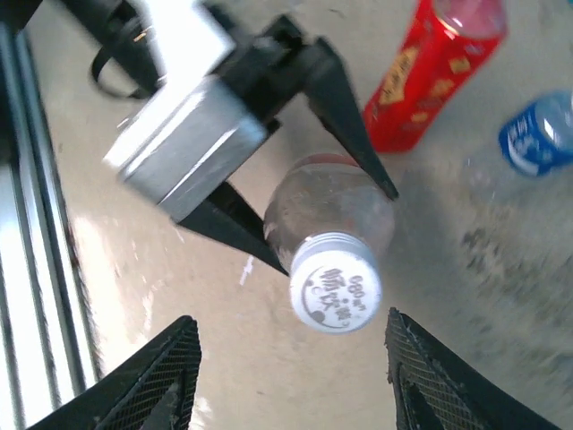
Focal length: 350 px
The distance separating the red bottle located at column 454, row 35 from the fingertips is 23.9cm.
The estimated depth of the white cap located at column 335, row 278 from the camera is 10.9cm.
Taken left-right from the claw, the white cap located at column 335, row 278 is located 1.3cm to the right.
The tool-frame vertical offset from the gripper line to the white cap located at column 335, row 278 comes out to 0.5cm up.
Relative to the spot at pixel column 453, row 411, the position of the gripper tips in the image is higher.
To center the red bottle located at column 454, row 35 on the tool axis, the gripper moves 11.1cm to the right and 7.0cm up.
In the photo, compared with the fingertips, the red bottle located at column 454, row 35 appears higher.
